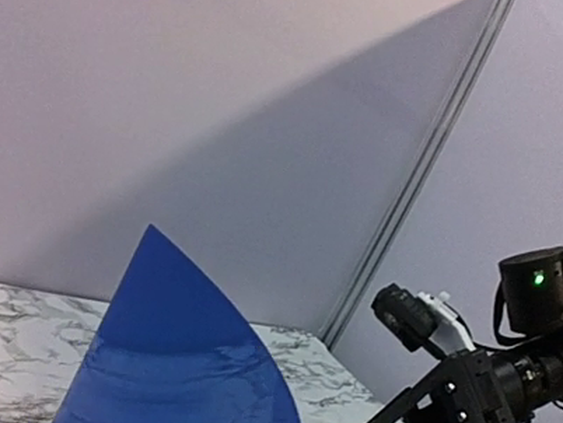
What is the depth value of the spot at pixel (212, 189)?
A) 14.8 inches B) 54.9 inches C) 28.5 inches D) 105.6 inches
C
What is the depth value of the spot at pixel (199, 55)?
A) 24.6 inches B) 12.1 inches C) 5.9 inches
A
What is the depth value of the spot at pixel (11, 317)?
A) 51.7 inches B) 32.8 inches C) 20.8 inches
C
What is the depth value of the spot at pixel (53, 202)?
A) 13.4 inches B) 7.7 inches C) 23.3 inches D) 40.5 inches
C
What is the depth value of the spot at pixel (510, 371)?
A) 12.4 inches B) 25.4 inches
A
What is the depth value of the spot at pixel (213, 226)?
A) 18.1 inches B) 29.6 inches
B
